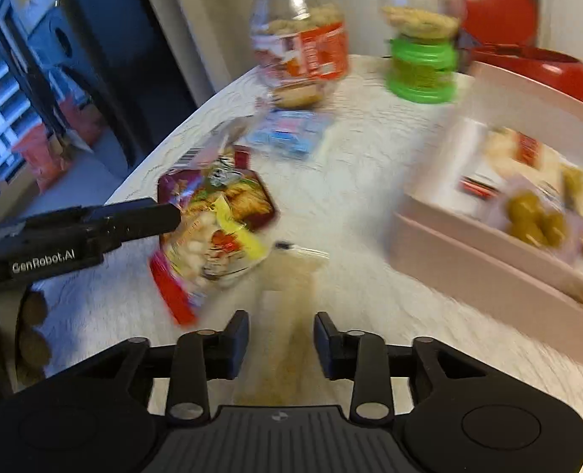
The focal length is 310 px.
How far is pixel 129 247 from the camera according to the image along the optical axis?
240 millimetres

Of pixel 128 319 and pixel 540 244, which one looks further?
pixel 128 319

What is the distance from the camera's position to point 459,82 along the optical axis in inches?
11.90

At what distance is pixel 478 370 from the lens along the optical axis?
6.7 centimetres

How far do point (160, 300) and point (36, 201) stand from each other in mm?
1993

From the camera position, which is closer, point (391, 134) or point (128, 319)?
point (128, 319)

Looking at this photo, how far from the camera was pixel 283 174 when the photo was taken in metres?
0.25

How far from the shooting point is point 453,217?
5.28 inches

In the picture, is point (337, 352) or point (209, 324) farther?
point (209, 324)

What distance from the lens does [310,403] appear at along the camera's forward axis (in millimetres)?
146

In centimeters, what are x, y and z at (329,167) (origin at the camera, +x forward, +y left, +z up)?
(24.8, -3.1, 5.5)

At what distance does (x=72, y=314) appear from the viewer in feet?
0.69

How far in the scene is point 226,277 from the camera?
187mm

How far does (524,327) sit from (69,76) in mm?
1140

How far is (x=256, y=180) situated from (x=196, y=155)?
7.2 cm

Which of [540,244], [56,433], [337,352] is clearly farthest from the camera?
[540,244]

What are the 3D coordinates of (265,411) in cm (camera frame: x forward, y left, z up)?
(5.6, 0.5, -3.5)

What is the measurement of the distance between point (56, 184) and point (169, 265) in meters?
1.93

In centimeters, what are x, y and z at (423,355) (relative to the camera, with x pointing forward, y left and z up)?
(7.8, -3.7, -3.3)

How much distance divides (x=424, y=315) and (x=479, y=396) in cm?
11.4

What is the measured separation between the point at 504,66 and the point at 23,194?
251.6cm

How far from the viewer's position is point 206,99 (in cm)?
59.8

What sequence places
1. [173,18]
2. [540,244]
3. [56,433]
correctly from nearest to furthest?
[56,433] < [540,244] < [173,18]
